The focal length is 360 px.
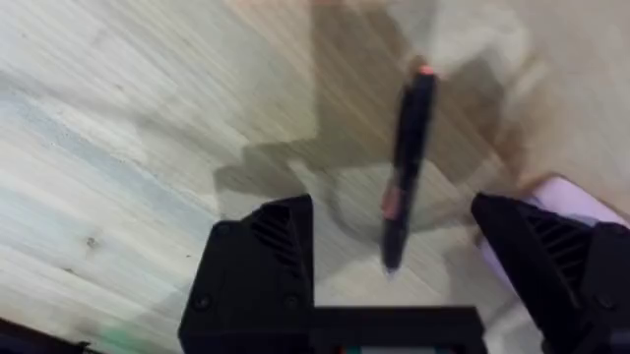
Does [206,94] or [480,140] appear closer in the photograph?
[206,94]

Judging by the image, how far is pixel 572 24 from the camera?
0.587ft

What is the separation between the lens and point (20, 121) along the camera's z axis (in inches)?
6.51

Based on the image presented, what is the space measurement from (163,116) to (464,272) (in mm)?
224

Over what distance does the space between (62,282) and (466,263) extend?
263 mm

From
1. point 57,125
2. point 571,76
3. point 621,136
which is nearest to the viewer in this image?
point 57,125

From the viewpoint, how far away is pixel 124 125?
17.3 cm

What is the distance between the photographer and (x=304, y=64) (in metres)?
0.170

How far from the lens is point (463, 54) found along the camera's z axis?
0.179 metres

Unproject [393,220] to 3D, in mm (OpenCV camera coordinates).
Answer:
(50, 25, 219)

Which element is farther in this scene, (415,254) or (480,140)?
(415,254)

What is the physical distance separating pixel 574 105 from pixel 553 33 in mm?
47

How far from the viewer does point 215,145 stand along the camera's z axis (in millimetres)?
184

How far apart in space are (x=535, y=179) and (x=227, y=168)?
18.8cm

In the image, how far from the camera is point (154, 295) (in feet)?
0.759

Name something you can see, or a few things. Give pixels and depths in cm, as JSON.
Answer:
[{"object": "black pen", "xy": [404, 172], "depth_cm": 20.4}]

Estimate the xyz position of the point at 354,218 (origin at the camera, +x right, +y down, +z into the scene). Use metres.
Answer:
(0.026, 0.024, 0.221)

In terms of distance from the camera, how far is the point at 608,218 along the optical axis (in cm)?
21.8
